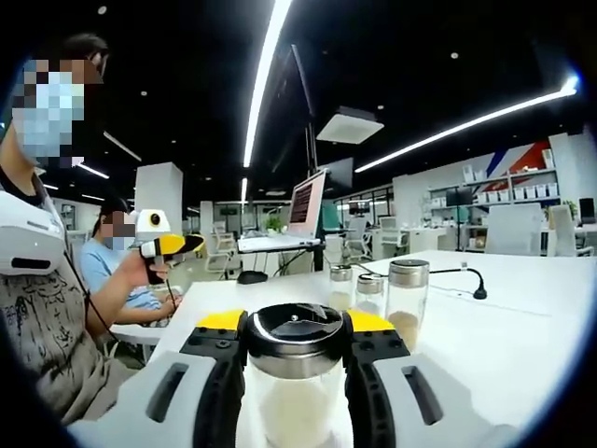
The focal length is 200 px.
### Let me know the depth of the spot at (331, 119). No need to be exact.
Somewhere near 9 feet.

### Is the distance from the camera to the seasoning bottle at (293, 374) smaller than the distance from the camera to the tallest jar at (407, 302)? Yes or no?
yes

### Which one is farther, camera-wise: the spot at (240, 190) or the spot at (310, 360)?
The spot at (240, 190).

